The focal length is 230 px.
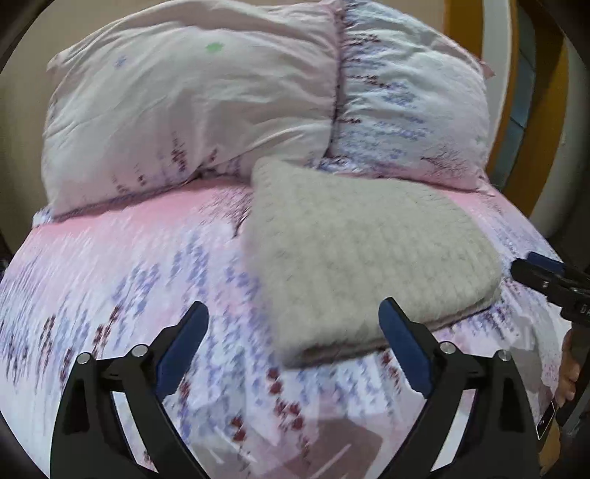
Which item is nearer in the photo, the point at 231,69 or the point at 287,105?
the point at 231,69

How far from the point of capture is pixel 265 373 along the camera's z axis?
5.00 inches

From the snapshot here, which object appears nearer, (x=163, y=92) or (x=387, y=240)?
(x=387, y=240)

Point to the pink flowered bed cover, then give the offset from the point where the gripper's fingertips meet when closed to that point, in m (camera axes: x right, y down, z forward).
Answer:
[129,265], offset (-0.169, -0.009, 0.057)

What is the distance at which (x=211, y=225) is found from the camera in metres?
0.232

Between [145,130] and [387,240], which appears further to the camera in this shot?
[145,130]

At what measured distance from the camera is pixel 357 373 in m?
0.129

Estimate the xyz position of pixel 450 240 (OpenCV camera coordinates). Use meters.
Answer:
(0.150, 0.000, 0.181)

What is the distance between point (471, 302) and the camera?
0.470 feet

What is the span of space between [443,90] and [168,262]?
1.621 ft

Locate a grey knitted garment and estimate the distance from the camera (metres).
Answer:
(365, 254), 0.149 metres

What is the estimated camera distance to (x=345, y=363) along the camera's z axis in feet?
0.440

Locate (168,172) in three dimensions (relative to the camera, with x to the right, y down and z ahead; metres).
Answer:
(-0.172, -0.092, 0.266)

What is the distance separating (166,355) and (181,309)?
0.349 ft

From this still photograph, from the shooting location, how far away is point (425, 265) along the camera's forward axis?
0.505ft

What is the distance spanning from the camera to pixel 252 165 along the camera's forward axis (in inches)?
11.62

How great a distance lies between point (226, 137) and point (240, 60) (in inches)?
4.14

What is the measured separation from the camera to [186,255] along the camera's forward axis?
198 mm

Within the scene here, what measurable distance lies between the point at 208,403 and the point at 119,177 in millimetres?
292
